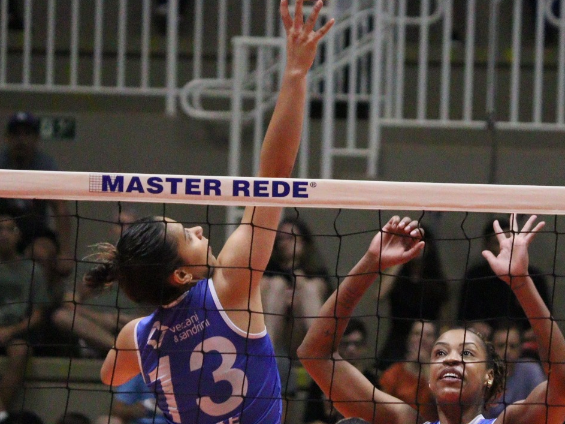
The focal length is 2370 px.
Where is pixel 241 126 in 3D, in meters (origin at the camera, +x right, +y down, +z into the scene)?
(-0.28, -0.57, 15.88)

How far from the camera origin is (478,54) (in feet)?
55.7

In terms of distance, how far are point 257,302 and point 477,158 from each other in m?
8.50

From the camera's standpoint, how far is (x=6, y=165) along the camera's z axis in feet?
50.8

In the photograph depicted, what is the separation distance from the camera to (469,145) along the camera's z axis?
15.7 meters

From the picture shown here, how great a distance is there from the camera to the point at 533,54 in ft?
55.3

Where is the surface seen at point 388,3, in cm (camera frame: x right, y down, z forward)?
(69, -135, 1533)

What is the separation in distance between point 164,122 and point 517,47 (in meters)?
2.58

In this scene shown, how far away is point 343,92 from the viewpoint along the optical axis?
17.1m

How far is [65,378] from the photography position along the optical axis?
13.8 metres

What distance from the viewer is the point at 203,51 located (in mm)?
17527

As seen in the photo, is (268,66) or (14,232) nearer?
(14,232)

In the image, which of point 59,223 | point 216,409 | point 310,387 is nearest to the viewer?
point 216,409

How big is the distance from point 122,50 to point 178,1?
2.99 feet

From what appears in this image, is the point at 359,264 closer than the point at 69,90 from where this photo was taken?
Yes

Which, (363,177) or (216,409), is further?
(363,177)

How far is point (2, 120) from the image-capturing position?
55.3 feet

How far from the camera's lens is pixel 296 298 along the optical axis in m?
13.4

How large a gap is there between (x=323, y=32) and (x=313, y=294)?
22.0 feet

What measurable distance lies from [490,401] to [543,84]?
9.27m

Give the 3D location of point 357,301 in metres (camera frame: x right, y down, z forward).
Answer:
(0.23, 0.27, 7.24)

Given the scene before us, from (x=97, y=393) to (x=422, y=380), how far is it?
3.00 meters

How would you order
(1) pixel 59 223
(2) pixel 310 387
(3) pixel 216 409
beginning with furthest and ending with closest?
(1) pixel 59 223
(2) pixel 310 387
(3) pixel 216 409
